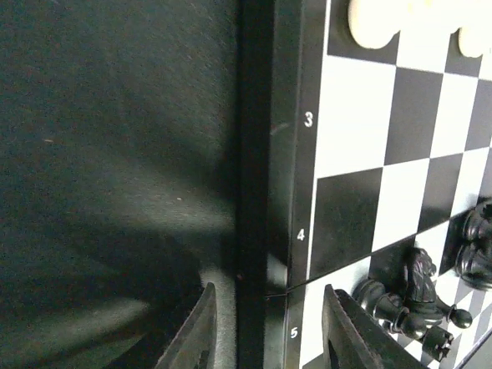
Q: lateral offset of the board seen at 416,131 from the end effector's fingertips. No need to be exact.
Right: 5 centimeters.

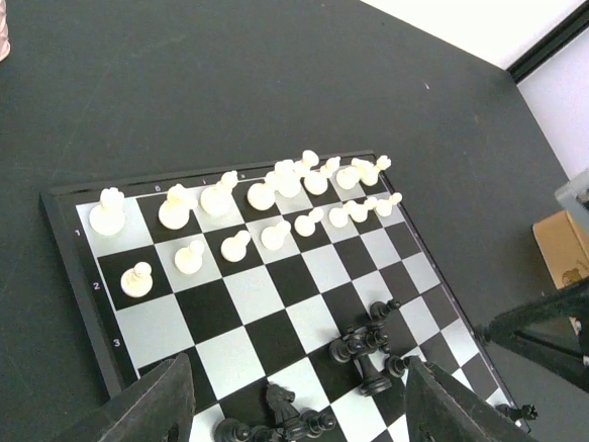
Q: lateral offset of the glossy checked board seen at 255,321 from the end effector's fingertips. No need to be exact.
Left: 3 centimeters.

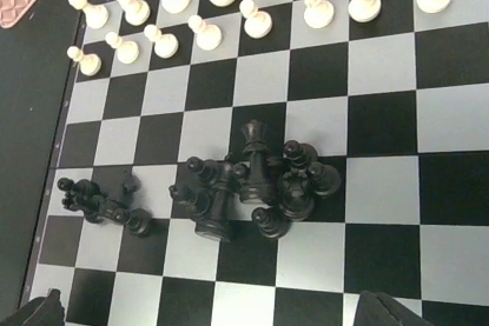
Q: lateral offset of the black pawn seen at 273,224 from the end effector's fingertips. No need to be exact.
Right: 3 centimeters.

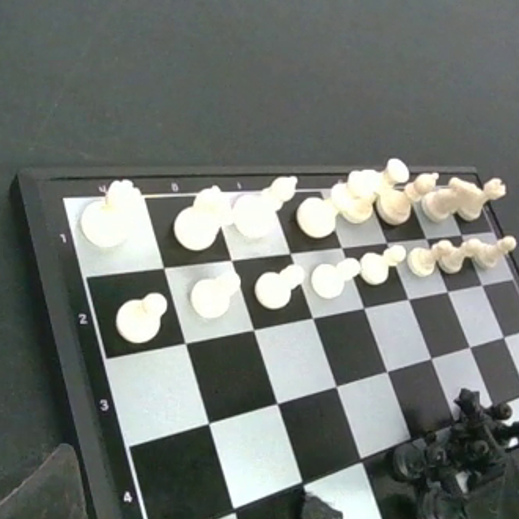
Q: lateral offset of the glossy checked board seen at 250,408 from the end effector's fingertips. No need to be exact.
Left: 2 centimeters.

